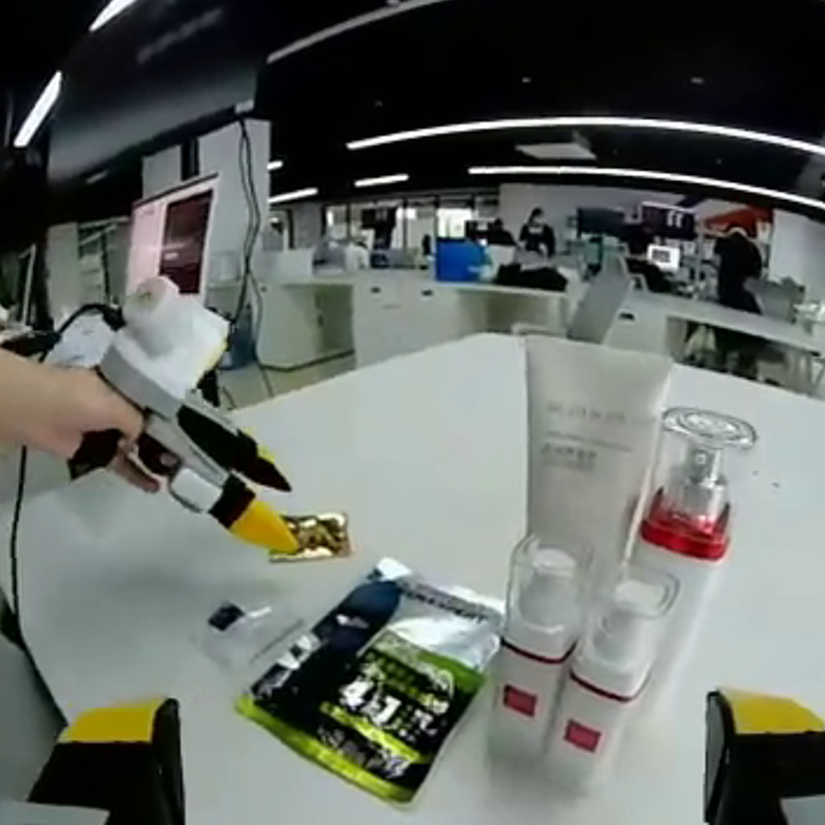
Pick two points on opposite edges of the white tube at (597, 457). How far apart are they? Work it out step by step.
True span ≈ 5.1 cm
Edge pixels: (528, 445), (648, 467)
Span in pixels = √((648 − 528)² + (467 − 445)²) = 122 px
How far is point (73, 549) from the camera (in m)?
0.371
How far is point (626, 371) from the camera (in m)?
0.180
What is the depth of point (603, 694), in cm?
16.3
